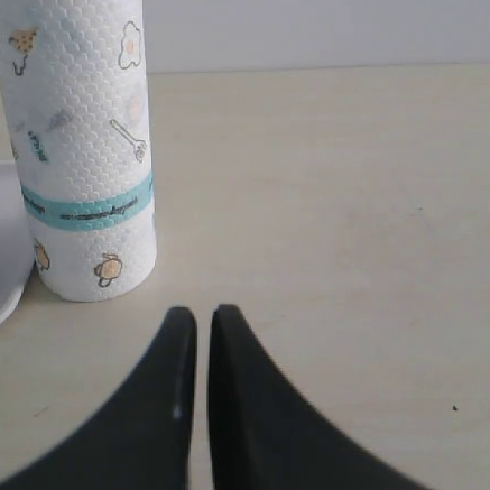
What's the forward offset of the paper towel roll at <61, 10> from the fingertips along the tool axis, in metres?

0.177 metres

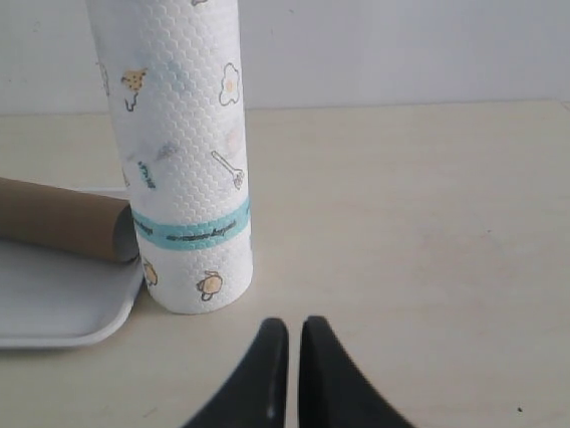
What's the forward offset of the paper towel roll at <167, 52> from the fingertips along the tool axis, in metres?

0.177 metres

